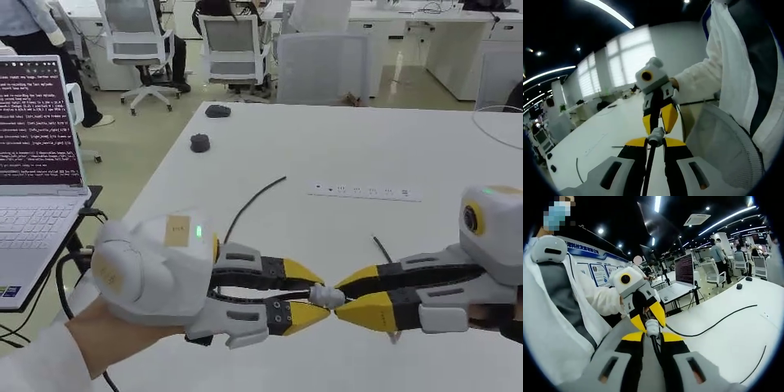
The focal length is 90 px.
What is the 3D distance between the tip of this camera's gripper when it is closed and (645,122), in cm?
4.8

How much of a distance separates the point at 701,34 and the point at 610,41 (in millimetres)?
2912

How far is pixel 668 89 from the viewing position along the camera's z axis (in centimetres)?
19.2

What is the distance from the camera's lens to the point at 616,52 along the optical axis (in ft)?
7.635

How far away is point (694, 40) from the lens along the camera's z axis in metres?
1.846

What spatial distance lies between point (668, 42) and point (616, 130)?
94.49 inches

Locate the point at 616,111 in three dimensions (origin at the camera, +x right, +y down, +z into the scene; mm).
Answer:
(-506, 167, 1049)

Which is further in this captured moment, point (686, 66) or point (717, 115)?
point (686, 66)

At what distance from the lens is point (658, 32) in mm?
1955

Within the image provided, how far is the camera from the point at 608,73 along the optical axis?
259.5cm

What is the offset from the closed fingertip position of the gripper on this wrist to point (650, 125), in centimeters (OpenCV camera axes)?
(-1.1, -1.2, 2.9)

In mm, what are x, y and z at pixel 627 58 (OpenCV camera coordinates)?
(-842, -1228, 2357)

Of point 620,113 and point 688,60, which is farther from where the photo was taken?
point 688,60

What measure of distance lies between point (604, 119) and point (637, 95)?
0.865 meters

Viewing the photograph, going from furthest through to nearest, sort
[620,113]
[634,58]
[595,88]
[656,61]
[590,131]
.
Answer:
1. [595,88]
2. [634,58]
3. [620,113]
4. [590,131]
5. [656,61]

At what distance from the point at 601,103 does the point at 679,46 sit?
2.373 metres

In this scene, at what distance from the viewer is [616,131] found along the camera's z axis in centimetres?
60.6

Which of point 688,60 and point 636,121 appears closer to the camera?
point 636,121

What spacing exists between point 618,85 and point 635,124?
7.800ft

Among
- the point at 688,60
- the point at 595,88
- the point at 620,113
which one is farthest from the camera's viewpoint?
the point at 595,88

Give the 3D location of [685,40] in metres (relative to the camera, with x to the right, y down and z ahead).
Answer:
(0.854, -1.622, 1.909)

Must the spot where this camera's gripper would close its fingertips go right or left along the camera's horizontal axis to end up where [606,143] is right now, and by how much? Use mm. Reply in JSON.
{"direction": "left", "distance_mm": 330}

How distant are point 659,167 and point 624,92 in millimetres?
1552

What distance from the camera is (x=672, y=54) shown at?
6.972 feet

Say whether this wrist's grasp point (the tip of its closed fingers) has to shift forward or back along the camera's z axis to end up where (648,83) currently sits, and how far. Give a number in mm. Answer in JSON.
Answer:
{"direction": "forward", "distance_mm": 96}

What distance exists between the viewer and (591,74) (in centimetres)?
270.4

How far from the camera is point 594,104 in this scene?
1.489 metres
